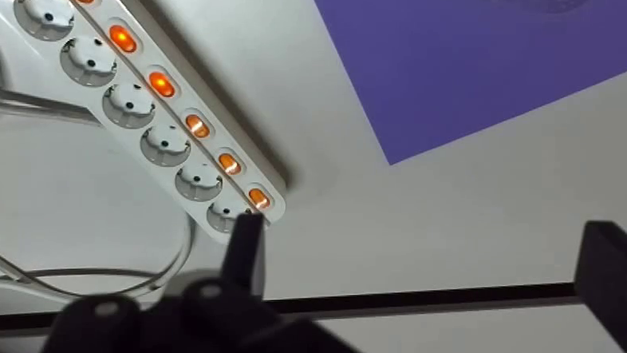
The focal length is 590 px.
[INFO] pixel of the glossy power strip: (x=124, y=70)
[INFO] distance from the surface at (x=376, y=221) to the surface at (x=538, y=142) (cm): 16.5
